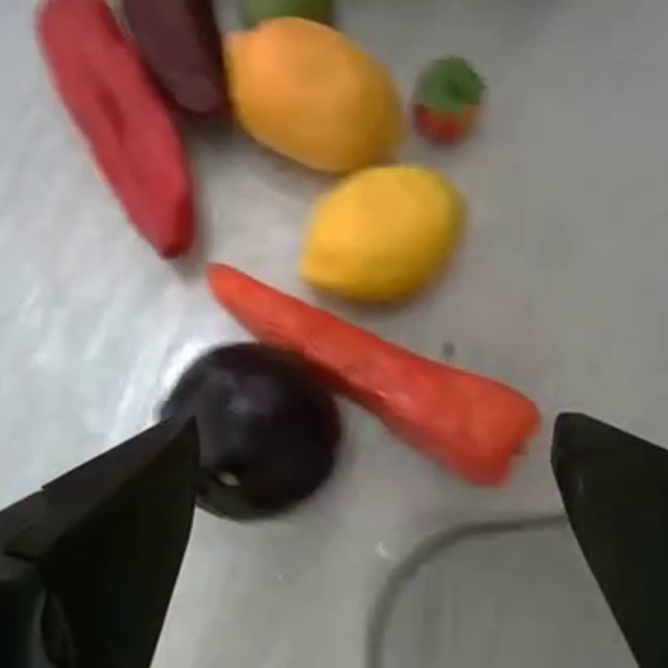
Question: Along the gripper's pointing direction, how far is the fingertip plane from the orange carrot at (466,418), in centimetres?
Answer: 11.9 centimetres ahead.

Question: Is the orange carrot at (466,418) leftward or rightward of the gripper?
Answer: The answer is right.

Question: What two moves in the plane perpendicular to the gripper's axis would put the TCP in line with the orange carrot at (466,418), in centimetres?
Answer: Go 4.7 centimetres to the right and 5.6 centimetres down.

